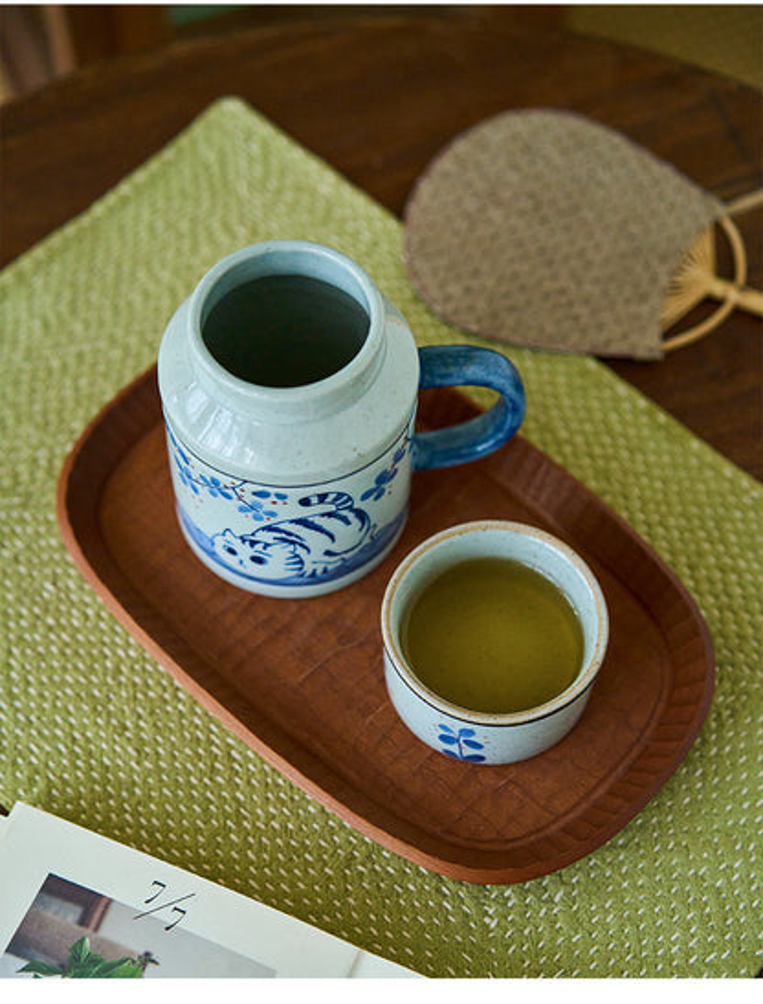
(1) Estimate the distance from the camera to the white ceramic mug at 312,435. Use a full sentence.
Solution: The white ceramic mug at 312,435 lies at roughly 57.6 cm from the camera.
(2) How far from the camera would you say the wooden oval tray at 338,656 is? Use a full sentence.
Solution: In camera coordinates, the wooden oval tray at 338,656 has a depth of 65.6 cm.
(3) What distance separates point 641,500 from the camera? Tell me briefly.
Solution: In camera coordinates, point 641,500 has a depth of 70.6 cm.
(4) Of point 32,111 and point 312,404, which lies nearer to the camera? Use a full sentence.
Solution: Out of point 32,111 and point 312,404, closest to the camera is point 312,404.
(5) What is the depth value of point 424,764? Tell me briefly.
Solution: Point 424,764 is at a depth of 63.4 cm.
